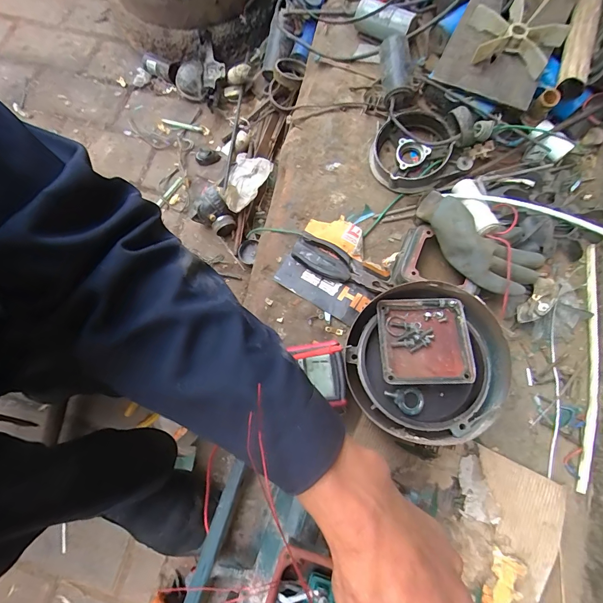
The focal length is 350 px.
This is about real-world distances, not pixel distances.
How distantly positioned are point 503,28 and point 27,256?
677 mm

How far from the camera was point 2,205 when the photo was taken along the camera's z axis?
0.170 m

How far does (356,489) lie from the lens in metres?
0.210

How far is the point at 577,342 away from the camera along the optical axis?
518mm

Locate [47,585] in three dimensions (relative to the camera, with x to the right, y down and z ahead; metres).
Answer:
(-0.451, 0.504, 0.627)

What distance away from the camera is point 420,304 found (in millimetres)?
473

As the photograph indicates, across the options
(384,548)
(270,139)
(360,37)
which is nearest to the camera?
(384,548)

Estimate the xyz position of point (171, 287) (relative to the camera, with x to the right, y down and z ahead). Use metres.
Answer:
(-0.079, -0.009, 0.216)

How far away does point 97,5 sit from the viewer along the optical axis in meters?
1.022

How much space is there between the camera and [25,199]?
0.582 ft

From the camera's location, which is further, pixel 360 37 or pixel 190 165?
pixel 190 165

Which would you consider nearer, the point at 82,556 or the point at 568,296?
the point at 568,296

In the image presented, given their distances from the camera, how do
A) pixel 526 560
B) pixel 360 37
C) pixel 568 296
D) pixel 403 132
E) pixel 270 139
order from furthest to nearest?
pixel 270 139 → pixel 360 37 → pixel 403 132 → pixel 568 296 → pixel 526 560

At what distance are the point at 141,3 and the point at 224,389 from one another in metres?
1.021

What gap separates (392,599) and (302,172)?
0.602 m

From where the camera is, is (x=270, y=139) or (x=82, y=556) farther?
(x=270, y=139)

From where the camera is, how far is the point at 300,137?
26.12 inches

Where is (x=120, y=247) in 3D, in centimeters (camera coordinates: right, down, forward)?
(-10.5, -3.1, 20.4)

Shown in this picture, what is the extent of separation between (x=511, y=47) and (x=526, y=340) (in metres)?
0.442

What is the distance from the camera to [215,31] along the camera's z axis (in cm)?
86.9

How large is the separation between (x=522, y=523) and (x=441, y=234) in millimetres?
392

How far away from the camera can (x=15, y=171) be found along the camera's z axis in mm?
181

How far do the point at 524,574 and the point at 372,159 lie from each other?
2.015 ft
